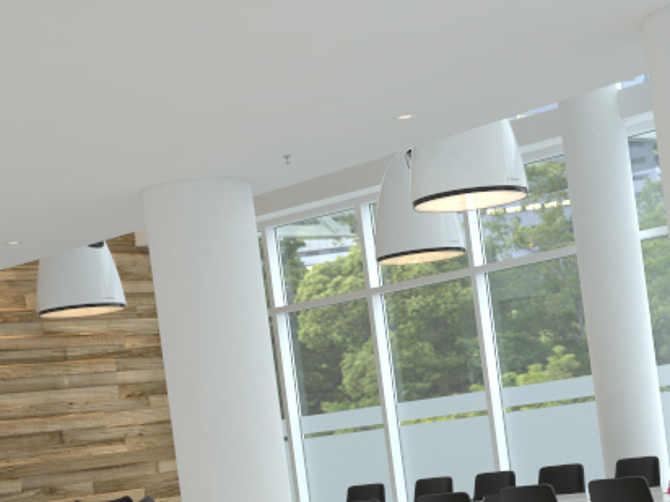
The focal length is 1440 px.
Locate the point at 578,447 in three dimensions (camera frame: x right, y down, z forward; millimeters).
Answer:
(2632, 2127, 15454)

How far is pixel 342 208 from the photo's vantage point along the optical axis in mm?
17727

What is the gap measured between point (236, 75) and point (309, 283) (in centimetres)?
1171

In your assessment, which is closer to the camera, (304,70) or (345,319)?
(304,70)

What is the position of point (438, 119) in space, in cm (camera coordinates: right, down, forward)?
(56, -71, 790)

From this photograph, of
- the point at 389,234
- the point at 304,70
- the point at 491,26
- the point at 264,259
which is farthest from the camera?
the point at 264,259

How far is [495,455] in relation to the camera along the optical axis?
16051mm

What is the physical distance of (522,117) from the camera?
1537 cm

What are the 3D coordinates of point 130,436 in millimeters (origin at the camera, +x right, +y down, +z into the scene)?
(-2596, 2384, 18829)

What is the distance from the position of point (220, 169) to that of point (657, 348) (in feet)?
24.3

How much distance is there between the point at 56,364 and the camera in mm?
18305

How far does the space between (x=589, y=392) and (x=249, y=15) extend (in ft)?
34.1

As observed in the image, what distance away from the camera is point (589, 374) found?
15368 millimetres

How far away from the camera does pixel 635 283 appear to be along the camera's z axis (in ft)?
46.5

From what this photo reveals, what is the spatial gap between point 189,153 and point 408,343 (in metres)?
9.32

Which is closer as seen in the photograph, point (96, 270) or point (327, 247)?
point (96, 270)

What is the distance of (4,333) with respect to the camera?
1797cm

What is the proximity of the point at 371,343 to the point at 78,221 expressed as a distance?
26.4 feet

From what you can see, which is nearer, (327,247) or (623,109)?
(623,109)

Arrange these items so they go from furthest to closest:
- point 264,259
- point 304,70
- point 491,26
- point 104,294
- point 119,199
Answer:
point 264,259
point 104,294
point 119,199
point 304,70
point 491,26

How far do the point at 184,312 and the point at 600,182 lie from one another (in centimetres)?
662

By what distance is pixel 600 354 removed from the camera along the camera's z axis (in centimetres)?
1417

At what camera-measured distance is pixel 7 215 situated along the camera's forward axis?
30.9 feet
